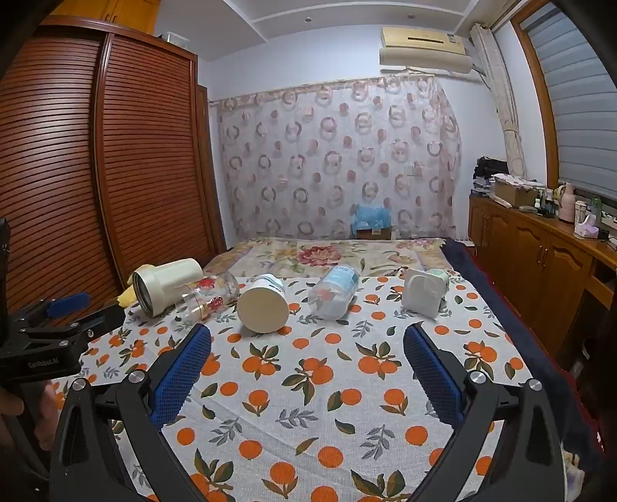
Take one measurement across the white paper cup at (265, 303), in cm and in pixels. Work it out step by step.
True size ≈ 7.0 cm
Edge pixels: (236, 310), (286, 299)
Size in the image = √((286 - 236)² + (310 - 299)²) = 51 px
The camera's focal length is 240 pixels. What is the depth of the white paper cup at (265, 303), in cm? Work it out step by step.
Distance = focal length · true size / size in the image = 240 · 7.0 / 51 = 32.9 cm
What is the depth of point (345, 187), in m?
2.087
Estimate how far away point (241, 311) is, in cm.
30.9
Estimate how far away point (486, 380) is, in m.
0.055
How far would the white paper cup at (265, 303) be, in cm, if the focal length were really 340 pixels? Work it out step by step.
Distance = focal length · true size / size in the image = 340 · 7.0 / 51 = 46.7 cm
